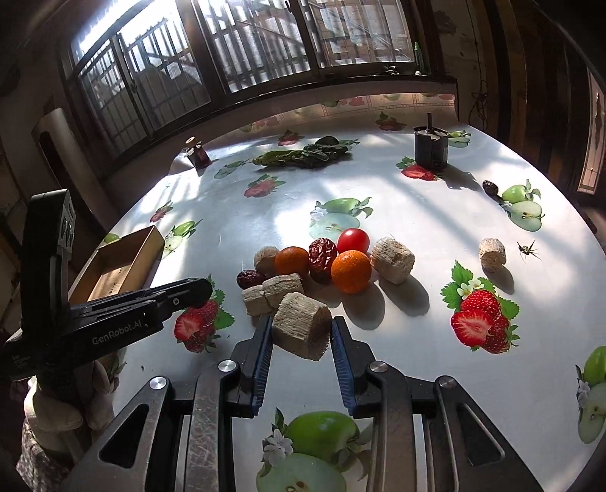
camera to the spot at pixel (246, 374) distance pls
(Unit: cm) Reply in plain English. I'd say 7.5 centimeters.
Along the viewing direction, how far away is the spot at pixel (180, 273), in cm? Reply in plain English. It's roughly 28.4 centimeters from the lens.
Where along the depth axis is the spot at pixel (374, 259), counting from the camera, in cm? Reply in plain English. I'd estimate 18.5 centimeters.
I'd like the distance from the camera to the spot at pixel (247, 291). (Unit: cm) Reply in plain English. Approximately 20.1 centimeters.
Checking: how far is the spot at pixel (369, 169) from my camera right now, in cm? Reply in plain English. Depth: 34.6 centimeters.
distance from camera to the spot at pixel (171, 148), in cm? Reply in plain English. Roughly 127.7 centimeters.
distance from camera to the spot at pixel (164, 306), in cm? Reply in plain English. Somewhere near 14.9 centimeters.
Taking depth into account, what's the distance between the spot at pixel (374, 259) and the spot at pixel (369, 169), in cm? Reply in plain English. 22.5 centimeters
